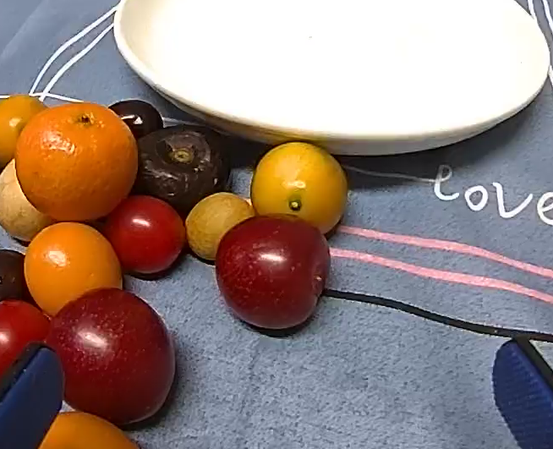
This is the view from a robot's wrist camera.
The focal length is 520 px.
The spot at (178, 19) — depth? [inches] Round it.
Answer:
12 in.
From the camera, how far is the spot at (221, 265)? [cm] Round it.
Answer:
17 cm.
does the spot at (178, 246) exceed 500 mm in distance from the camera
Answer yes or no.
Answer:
No.
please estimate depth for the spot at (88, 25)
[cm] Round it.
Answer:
33 cm.
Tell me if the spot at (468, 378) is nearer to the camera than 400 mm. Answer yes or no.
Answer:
Yes.
